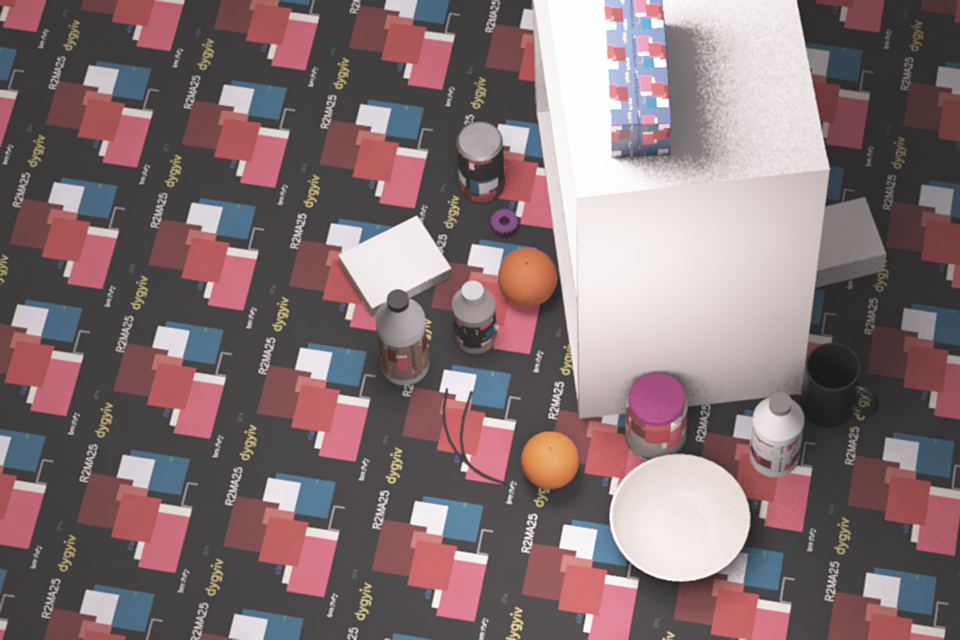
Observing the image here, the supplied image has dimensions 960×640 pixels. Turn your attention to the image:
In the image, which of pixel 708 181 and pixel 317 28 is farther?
pixel 317 28

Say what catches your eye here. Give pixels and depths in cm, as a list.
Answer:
- bottle (402, 339): 421.8 cm

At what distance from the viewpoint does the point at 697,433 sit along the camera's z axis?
4281 mm

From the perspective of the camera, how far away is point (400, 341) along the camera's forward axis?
166.16 inches

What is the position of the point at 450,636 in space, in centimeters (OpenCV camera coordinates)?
(-4.0, 42.5, 414.6)

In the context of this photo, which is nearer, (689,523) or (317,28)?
(689,523)

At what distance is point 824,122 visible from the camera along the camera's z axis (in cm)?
452.1

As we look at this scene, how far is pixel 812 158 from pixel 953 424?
0.640 metres

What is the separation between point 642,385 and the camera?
13.727 ft

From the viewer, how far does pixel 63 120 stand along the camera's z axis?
14.979 ft

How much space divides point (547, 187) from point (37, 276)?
2.448 feet

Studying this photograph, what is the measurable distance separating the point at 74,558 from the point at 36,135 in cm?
69.2

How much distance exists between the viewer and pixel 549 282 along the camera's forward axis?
14.237 feet

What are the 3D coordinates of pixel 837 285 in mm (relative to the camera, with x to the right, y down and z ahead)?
(508, -49, 4388)

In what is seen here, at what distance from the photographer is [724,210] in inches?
151.39

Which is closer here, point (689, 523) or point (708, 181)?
point (708, 181)

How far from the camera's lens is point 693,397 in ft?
14.045

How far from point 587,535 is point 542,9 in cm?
72.7
